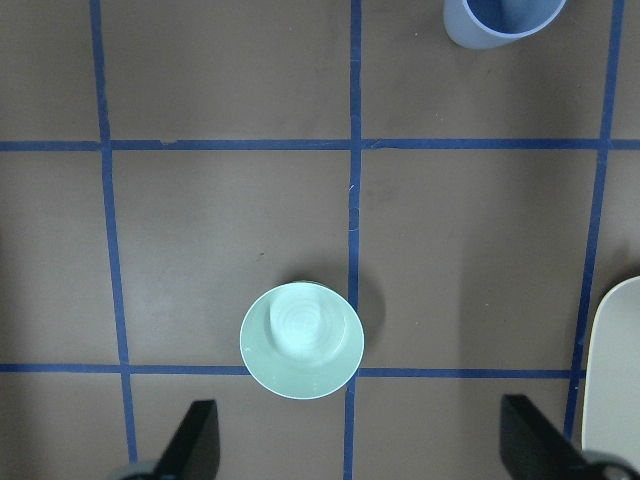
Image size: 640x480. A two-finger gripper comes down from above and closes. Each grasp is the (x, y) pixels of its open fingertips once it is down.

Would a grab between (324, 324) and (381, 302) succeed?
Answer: Yes

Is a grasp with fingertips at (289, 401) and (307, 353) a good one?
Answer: Yes

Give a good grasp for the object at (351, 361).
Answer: [[338, 338], [371, 343]]

